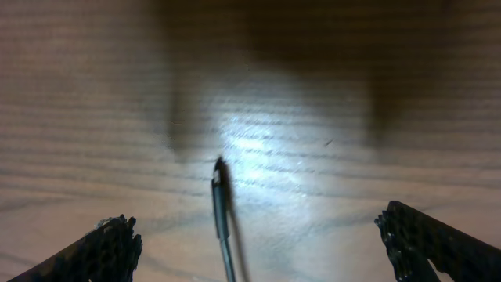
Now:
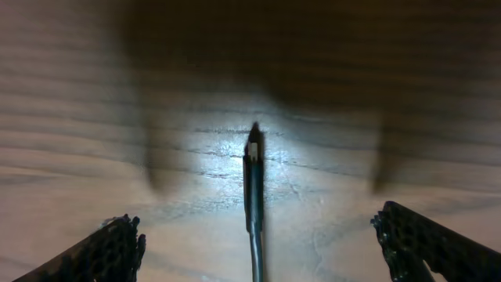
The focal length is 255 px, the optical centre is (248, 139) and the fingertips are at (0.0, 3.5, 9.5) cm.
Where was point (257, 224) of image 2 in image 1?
[223, 232]
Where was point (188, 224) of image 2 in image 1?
[178, 233]
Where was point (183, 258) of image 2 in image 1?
[176, 262]
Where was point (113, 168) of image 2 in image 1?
[119, 190]
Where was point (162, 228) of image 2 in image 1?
[157, 237]
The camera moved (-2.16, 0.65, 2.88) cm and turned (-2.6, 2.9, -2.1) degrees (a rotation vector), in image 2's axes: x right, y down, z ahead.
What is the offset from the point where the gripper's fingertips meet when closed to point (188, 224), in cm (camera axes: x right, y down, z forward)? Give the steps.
Match in image 1: (178, 233)
Lens distortion: small
Corrected for the turn = (178, 233) rotated by (2.6, -2.9, 2.1) degrees = (162, 219)
Shift in x = 162 - 188 = -26 px
Pixels from centre = 162 - 248 = -86 px
Depth = (focal length * move right - pixels from centre * move ahead) / shift = (255 * (-2.16) - (-86) * 2.88) / (-26) = (-550.8 - (-247.68)) / (-26) = -303.12 / (-26) = 11.7 cm
Right of the camera = (x - centre x) * depth / focal length = (188 - 248) * 11.7 / 255 = -2.8 cm
Down from the camera = (y - centre y) * depth / focal length = (224 - 139) * 11.7 / 255 = 3.9 cm
Offset = (right, down, depth) - fingertips = (-2.8, 3.9, 11.7) - (0.0, 3.5, 9.5) = (-2.8, 0.4, 2.2) cm
Between the fingers? no
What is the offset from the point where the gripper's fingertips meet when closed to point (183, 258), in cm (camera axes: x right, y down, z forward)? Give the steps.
Match in image 1: (176, 262)
Lens distortion: small
Corrected for the turn = (176, 262) rotated by (2.6, -2.9, 2.1) degrees = (159, 247)
Shift in x = 159 - 183 = -24 px
Pixels from centre = 159 - 248 = -89 px
Depth = (focal length * move right - pixels from centre * move ahead) / shift = (255 * (-2.16) - (-89) * 2.88) / (-24) = (-550.8 - (-256.32)) / (-24) = -294.48 / (-24) = 12.3 cm
Right of the camera = (x - centre x) * depth / focal length = (183 - 248) * 12.3 / 255 = -3.1 cm
Down from the camera = (y - centre y) * depth / focal length = (258 - 139) * 12.3 / 255 = 5.7 cm
Offset = (right, down, depth) - fingertips = (-3.1, 5.7, 12.3) - (0.0, 3.5, 9.5) = (-3.1, 2.2, 2.8) cm
Between the fingers? no
